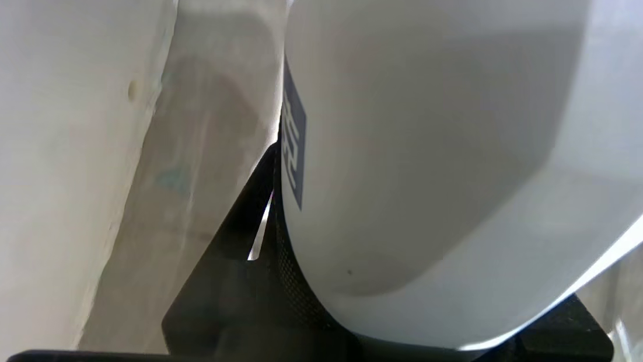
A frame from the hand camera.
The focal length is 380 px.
Pixel (x=148, y=284) is at a depth of 11 inches.
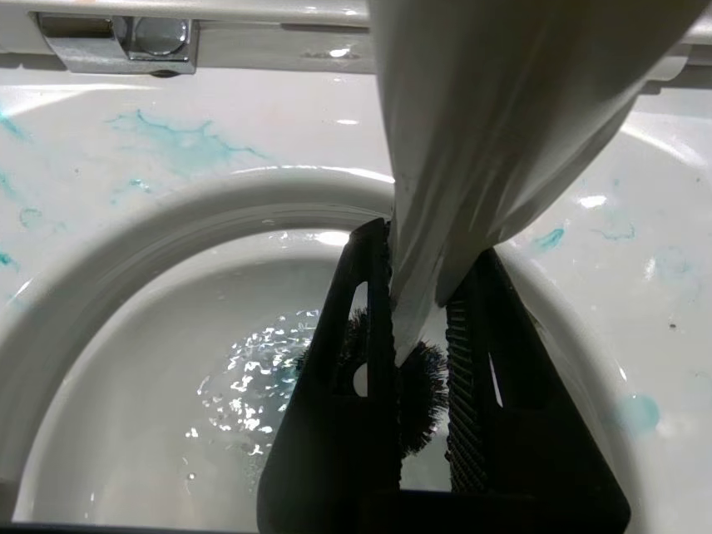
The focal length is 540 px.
Pixel (x=521, y=258) is at a depth of 9 inches.
